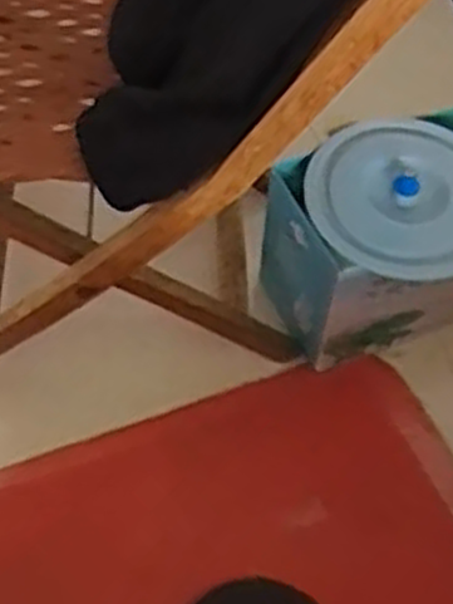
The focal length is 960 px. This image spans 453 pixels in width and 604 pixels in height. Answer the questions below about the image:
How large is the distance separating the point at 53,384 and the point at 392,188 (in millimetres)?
561

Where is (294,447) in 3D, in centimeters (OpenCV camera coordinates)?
(7.5, 16.3, 112.9)

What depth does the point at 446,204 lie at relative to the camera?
1.03m

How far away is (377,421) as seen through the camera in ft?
3.79

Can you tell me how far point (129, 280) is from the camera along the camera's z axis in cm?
100.7

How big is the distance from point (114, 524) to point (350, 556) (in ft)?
0.84

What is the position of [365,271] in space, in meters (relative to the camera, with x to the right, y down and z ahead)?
(0.143, -0.033, 1.017)

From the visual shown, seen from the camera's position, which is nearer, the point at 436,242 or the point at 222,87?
the point at 222,87

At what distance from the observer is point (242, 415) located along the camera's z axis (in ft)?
3.75

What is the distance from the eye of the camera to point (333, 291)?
104.6cm

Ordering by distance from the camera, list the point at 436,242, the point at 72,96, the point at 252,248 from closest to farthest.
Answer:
the point at 72,96
the point at 436,242
the point at 252,248

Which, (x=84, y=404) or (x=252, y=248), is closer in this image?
(x=252, y=248)

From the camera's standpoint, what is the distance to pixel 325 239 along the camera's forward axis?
1.03 metres

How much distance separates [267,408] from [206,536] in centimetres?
16.1

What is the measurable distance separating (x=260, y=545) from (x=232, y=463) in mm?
90

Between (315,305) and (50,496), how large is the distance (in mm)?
367

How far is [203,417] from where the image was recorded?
3.758 ft

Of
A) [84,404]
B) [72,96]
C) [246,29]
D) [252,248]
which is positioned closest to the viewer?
[246,29]

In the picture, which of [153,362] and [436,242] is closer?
[436,242]

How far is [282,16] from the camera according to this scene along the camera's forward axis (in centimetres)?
64.3

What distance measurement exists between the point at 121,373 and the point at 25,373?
0.435 ft

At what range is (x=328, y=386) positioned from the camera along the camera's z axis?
1169 millimetres

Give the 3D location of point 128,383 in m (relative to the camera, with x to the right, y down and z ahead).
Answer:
(-0.137, 0.112, 1.350)
